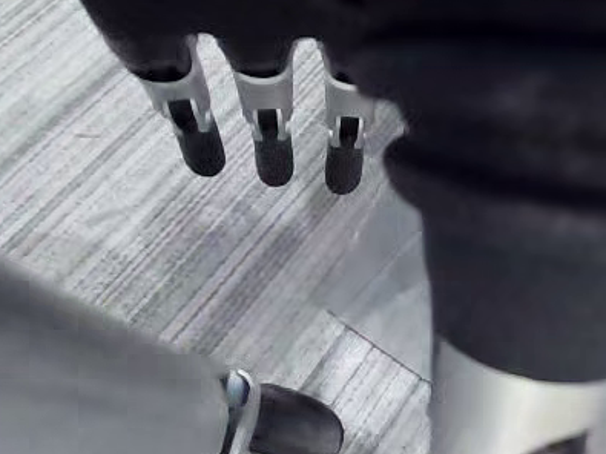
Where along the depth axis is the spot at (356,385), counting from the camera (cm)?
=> 47.7 cm
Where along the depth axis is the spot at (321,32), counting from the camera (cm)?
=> 6.4 cm
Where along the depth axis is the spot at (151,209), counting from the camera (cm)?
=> 53.7 cm
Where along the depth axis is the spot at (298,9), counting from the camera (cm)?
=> 6.2 cm
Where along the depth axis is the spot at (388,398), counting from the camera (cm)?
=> 47.5 cm
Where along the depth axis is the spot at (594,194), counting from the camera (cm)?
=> 4.5 cm
